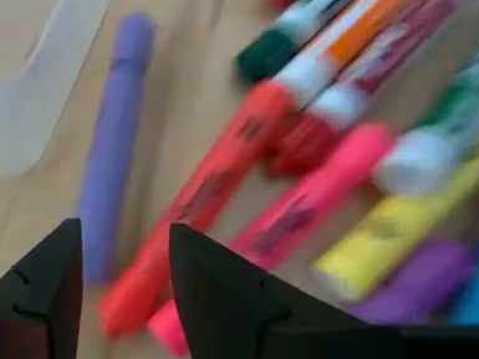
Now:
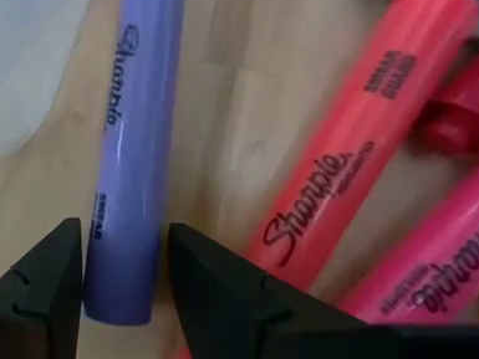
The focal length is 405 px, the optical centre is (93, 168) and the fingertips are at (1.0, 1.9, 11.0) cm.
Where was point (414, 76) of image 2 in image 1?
[261, 130]
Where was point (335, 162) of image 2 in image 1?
[217, 175]
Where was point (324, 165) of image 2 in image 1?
[210, 178]
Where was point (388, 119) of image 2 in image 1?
[246, 153]
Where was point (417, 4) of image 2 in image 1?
[262, 91]
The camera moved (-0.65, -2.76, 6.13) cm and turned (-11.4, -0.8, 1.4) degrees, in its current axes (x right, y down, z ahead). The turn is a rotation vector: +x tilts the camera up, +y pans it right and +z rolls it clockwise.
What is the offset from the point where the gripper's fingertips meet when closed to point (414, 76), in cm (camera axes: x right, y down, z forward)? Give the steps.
Same point in image 1: (261, 130)
Lens distortion: small
With the camera's turn undone = (261, 130) rotated by (11.4, 0.8, -1.4) degrees = (273, 41)
Shift in x = 273 - 414 = -141 px
Pixels from centre = 273 - 93 = 180 px
Depth = (focal length * move right - pixels from centre * move ahead) / shift = (405 * (-0.65) - 180 * 6.13) / (-141) = (-263.25 - 1103.4) / (-141) = -1366.65 / (-141) = 9.7 cm
Right of the camera ≈ 7.8 cm
Down from the camera ≈ -2.2 cm
From the fingertips = (right, down, depth) - fingertips = (7.8, -2.2, 9.7) - (1.0, 1.9, 11.0) = (6.8, -4.1, -1.3) cm
Between the fingers? no
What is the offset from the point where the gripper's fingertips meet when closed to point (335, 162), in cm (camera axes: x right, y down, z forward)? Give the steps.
Same point in image 1: (217, 175)
Lens distortion: small
With the camera's turn undone = (217, 175) rotated by (11.4, 0.8, -1.4) degrees = (225, 90)
Shift in x = 225 - 335 = -110 px
Pixels from centre = 225 - 93 = 132 px
Depth = (focal length * move right - pixels from centre * move ahead) / shift = (405 * (-0.65) - 132 * 6.13) / (-110) = (-263.25 - 809.16) / (-110) = -1072.41 / (-110) = 9.7 cm
Right of the camera = (x - centre x) * depth / focal length = (335 - 93) * 9.7 / 405 = 5.8 cm
Down from the camera = (y - centre y) * depth / focal length = (162 - 168) * 9.7 / 405 = -0.1 cm
From the fingertips = (right, down, depth) - fingertips = (5.8, -0.1, 9.7) - (1.0, 1.9, 11.0) = (4.8, -2.0, -1.3) cm
Between the fingers? no
